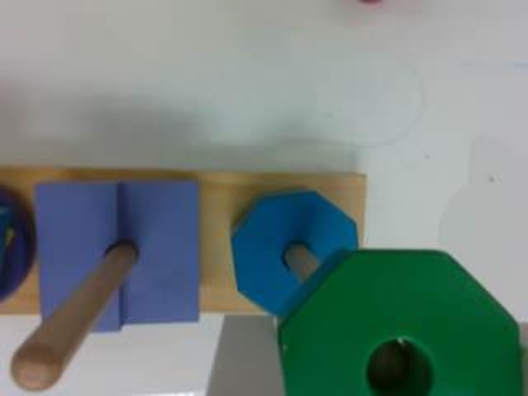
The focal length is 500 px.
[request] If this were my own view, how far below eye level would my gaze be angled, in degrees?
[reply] 82°.
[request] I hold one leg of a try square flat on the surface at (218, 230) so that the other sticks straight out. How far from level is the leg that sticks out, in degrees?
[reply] 88°.
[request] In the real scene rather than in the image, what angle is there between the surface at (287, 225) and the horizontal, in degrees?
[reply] 1°.
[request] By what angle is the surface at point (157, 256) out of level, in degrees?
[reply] 6°.
